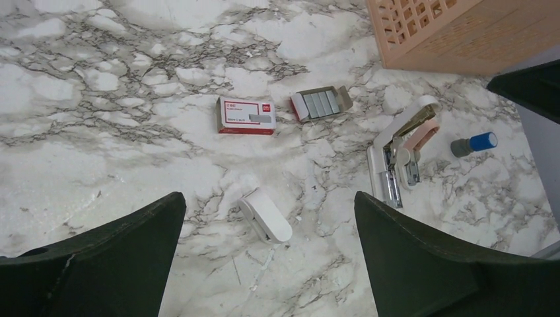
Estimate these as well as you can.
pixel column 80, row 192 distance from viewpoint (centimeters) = 26.4
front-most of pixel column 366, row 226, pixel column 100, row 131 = pixel column 366, row 226
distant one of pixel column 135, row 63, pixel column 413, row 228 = pixel column 135, row 63
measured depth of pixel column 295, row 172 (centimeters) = 36.7
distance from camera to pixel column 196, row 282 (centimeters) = 29.0
